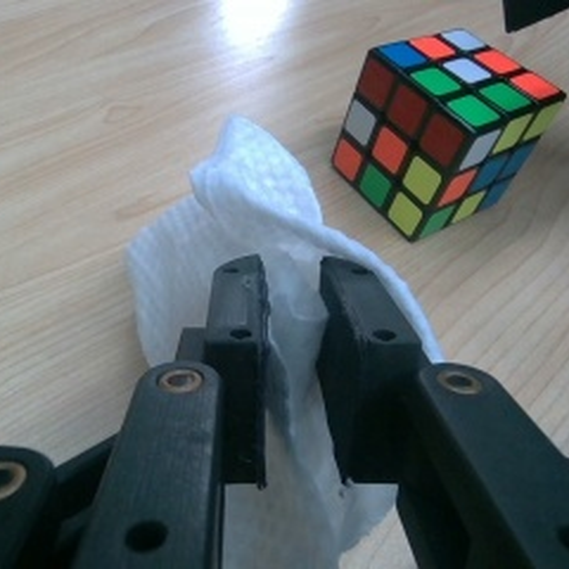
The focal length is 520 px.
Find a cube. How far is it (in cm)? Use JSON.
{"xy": [454, 112], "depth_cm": 17.6}
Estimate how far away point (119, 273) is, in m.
0.19
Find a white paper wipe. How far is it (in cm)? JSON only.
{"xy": [280, 515], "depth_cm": 9.6}
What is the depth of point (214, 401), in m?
0.07
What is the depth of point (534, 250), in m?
0.22
